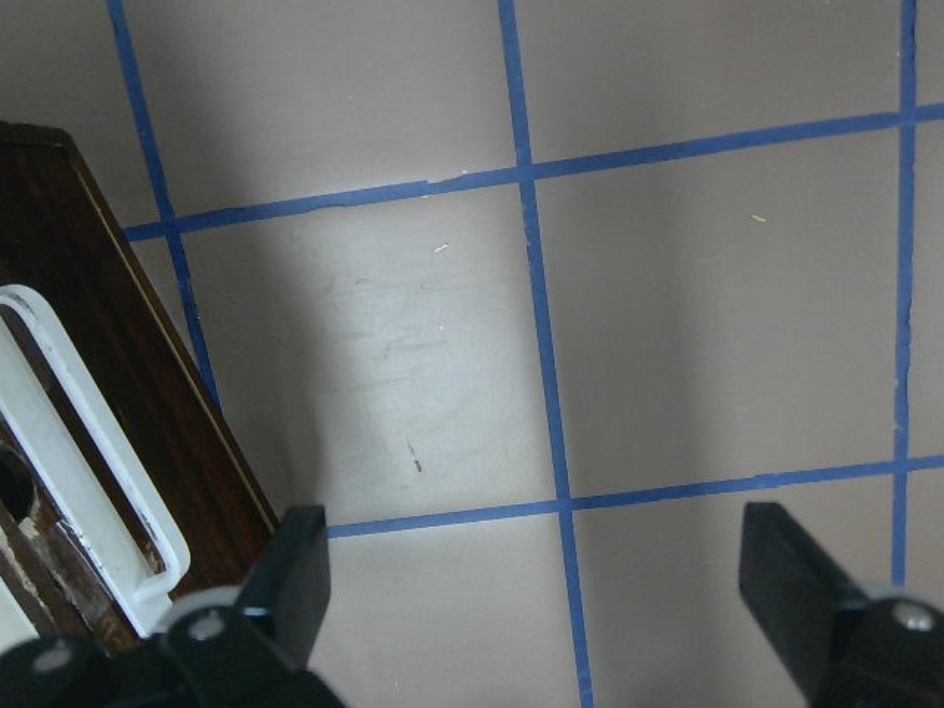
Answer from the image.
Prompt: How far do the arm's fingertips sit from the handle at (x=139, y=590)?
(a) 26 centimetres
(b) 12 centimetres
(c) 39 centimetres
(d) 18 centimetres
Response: a

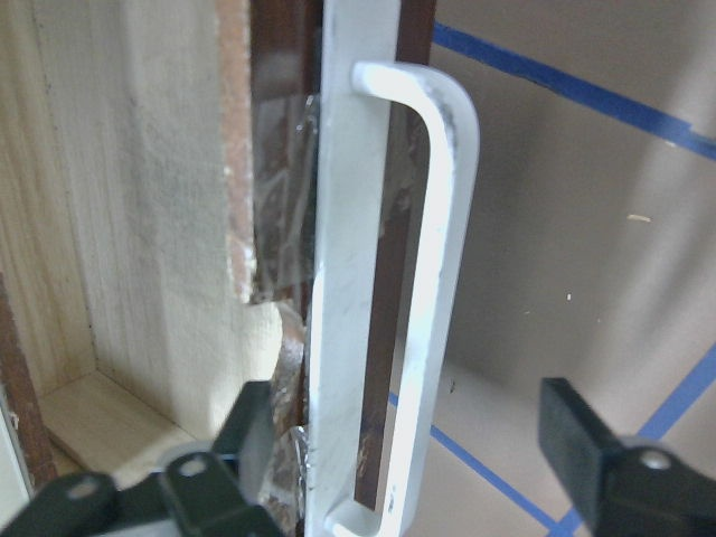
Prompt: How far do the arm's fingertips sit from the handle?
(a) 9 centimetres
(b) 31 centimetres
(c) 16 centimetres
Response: a

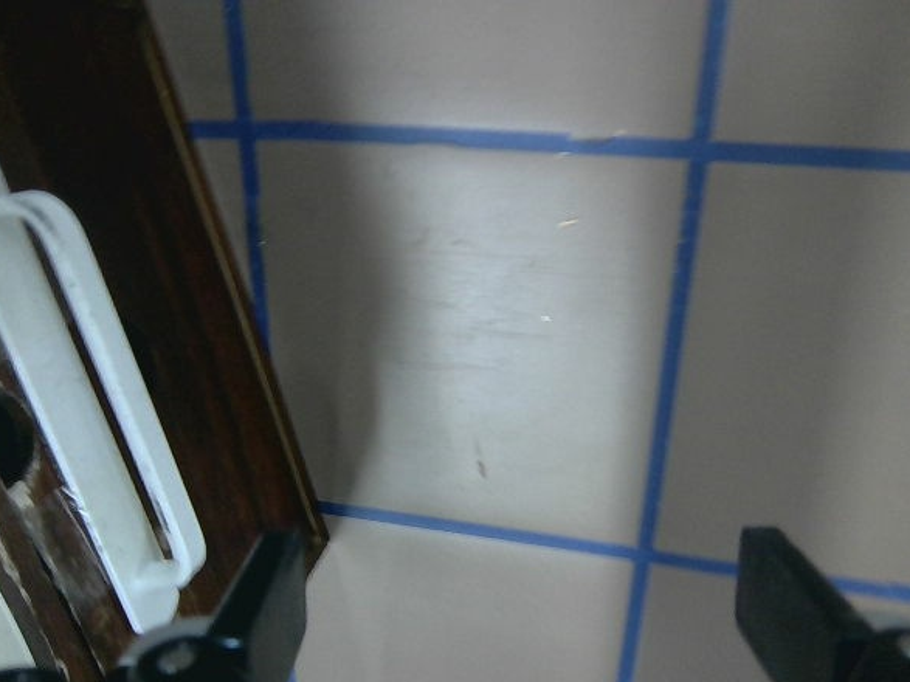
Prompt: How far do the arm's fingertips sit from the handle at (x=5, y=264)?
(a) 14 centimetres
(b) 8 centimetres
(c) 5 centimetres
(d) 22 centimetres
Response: d

